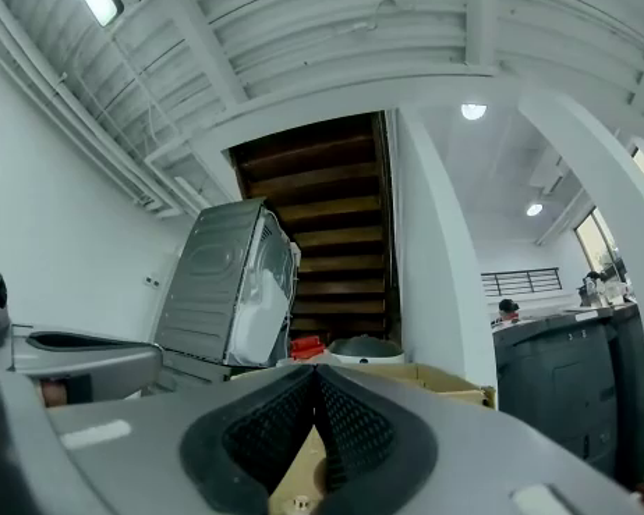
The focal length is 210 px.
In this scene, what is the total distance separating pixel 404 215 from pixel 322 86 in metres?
1.091

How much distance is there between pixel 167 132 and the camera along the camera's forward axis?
156.4 centimetres

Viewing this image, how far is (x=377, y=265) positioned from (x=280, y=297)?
1.121 metres

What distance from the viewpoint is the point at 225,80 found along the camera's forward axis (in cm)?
110.8

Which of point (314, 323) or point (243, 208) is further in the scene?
point (314, 323)

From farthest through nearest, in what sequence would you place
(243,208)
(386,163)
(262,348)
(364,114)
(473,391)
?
(386,163), (364,114), (243,208), (262,348), (473,391)

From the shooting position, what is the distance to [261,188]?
1.830 metres

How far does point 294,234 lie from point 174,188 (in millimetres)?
1300

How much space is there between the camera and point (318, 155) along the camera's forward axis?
1.600 meters

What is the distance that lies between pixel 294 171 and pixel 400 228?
107.3cm

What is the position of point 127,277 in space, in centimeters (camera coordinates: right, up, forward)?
(-211.5, -20.2, 180.9)

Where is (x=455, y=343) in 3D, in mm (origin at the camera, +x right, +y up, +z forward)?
(409, -260, 559)

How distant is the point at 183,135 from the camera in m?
1.342

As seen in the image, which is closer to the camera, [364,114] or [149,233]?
[364,114]

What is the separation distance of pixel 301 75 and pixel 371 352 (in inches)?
74.71

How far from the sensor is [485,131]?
10.244 ft

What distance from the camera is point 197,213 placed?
219.6 centimetres

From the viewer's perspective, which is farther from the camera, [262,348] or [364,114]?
[364,114]

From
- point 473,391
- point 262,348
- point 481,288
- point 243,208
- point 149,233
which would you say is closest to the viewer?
point 473,391

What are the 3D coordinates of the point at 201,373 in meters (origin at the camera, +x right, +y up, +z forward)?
(-0.476, -0.457, 0.700)

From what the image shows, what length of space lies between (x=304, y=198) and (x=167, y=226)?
192.7 cm

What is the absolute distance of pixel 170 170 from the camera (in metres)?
1.945

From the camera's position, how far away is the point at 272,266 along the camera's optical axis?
44.04 inches
